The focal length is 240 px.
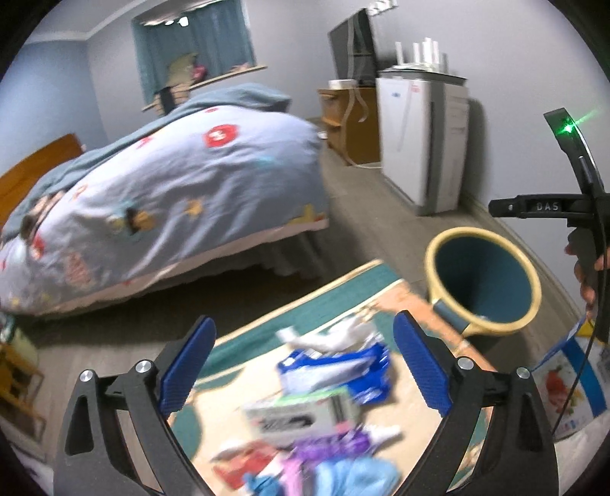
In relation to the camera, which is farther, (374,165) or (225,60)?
(225,60)

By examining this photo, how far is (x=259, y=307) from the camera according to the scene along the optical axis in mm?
694

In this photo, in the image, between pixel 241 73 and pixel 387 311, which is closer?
pixel 387 311

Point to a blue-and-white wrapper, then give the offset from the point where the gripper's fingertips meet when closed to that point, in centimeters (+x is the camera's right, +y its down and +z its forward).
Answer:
(343, 368), offset (4.7, 10.8, 13.0)

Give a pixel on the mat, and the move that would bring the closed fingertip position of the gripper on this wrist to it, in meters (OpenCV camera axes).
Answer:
(305,317), offset (0.000, 0.072, 0.247)

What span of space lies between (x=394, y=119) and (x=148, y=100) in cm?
295.6

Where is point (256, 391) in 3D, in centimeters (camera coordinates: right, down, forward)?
(-7.1, 20.3, 29.3)

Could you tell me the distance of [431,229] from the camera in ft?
2.769

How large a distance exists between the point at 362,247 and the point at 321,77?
8.439ft

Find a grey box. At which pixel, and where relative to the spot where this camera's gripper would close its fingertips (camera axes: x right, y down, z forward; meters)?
[301, 414], offset (-0.004, 0.151, 0.092)

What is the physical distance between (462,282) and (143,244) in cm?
81.1

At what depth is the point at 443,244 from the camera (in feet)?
1.379

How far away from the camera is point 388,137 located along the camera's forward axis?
3.128 ft

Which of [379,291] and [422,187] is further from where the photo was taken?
[422,187]

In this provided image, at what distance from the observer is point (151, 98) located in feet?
6.540

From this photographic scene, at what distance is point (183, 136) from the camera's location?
45.1cm

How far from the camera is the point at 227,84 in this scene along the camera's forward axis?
7.172 feet

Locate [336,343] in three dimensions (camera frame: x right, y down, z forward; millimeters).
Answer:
(44, 128, 312)

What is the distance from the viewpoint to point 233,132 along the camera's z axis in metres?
0.436

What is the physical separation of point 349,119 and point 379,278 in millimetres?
1139
